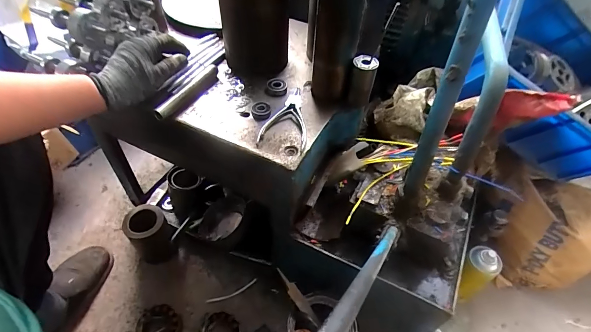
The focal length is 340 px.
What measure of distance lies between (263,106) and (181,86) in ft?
0.45

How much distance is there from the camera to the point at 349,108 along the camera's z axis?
54.9cm

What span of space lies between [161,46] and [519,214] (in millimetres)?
788

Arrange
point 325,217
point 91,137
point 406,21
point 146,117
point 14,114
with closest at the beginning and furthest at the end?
point 14,114, point 146,117, point 325,217, point 406,21, point 91,137

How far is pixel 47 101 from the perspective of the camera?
0.45 meters

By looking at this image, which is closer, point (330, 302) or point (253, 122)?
point (253, 122)

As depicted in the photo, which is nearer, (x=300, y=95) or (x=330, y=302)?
(x=300, y=95)

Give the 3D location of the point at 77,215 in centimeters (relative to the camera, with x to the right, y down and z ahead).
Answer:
(-59.2, 13.5, 92.2)

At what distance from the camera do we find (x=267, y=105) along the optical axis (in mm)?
530

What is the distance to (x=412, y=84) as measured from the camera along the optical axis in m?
0.70

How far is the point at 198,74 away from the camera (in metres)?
0.57

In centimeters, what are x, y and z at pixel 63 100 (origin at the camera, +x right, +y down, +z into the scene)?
(-31.4, -8.9, 46.0)

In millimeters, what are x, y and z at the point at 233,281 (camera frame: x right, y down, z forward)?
(-144, 271, 794)

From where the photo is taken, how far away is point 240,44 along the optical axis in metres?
0.69

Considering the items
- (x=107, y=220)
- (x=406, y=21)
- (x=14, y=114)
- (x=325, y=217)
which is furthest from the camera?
(x=107, y=220)

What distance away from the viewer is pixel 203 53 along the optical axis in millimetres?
609

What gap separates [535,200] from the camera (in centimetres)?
72.3

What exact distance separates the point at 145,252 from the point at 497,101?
79.5 centimetres

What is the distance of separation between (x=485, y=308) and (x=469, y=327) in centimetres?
6.7

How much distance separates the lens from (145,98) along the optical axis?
0.53 metres

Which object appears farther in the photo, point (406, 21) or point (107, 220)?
point (107, 220)

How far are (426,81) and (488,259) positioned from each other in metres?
0.38

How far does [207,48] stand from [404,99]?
385 millimetres
